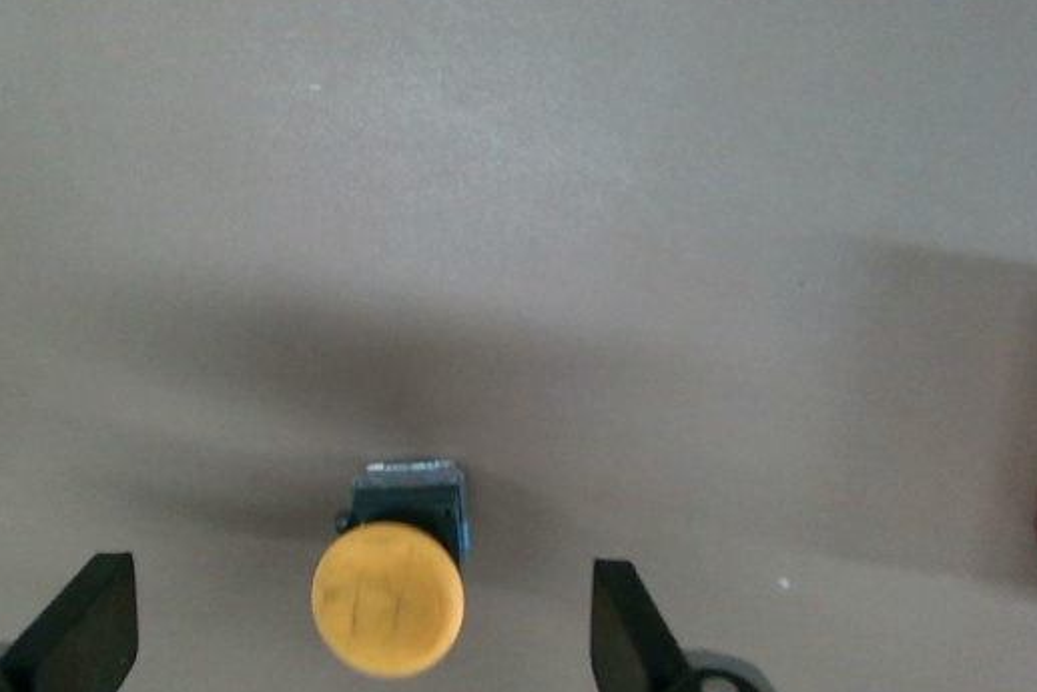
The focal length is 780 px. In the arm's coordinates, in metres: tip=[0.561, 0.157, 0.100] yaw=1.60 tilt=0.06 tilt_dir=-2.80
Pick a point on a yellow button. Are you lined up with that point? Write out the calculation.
Yellow button: at (388, 596)
Where the gripper would land: (381, 523)
Offset right in the image: about 0.002 m
Offset up in the image: about -0.017 m
Image right, in the arm's axes = (cos(yaw), sin(yaw)) = (cos(1.60), sin(1.60)) = (-0.029, 1.000)
Image up, in the arm's axes = (-sin(yaw), cos(yaw)) = (-1.000, -0.029)
Move = offset right * image right + offset up * image up = 0.002 * (-0.029, 1.000) + (-0.017) * (-1.000, -0.029) = (0.017, 0.002) m
Goal = tip + move = (0.561, 0.157) + (0.017, 0.002) = (0.578, 0.159) m
Length of the move = sqrt(0.017^2 + 0.002^2) = 0.017 m
Lined up (within 0.02 m)? 0.017 < 0.02, so yes
